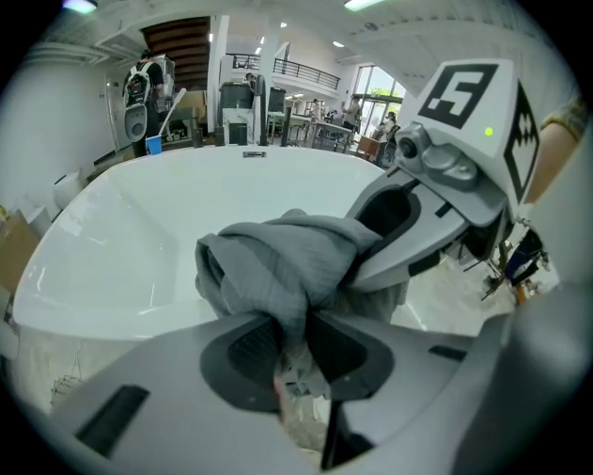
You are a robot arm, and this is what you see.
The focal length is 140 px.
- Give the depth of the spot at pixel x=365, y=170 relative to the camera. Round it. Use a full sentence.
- Measured from the camera, the spot at pixel x=365, y=170 is 82cm away.
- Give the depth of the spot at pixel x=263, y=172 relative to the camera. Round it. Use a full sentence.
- Measured from the camera, the spot at pixel x=263, y=172 is 66cm away.
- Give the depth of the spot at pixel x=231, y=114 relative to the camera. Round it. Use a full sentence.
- Measured from the camera, the spot at pixel x=231, y=114 is 153cm away.
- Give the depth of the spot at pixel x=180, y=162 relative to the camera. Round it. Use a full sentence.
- Measured from the camera, the spot at pixel x=180, y=162 is 46cm away.
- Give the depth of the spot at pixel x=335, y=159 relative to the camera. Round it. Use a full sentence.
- Measured from the camera, the spot at pixel x=335, y=159 is 77cm away.
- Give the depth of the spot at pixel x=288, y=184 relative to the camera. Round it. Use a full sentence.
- Measured from the camera, the spot at pixel x=288, y=184 is 74cm away.
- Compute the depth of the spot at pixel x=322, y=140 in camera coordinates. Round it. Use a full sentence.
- In this image, the depth of the spot at pixel x=322, y=140 is roughly 270cm.
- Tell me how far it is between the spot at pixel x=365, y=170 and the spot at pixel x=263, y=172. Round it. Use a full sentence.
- Measured point to point, the spot at pixel x=365, y=170 and the spot at pixel x=263, y=172 are 64cm apart.
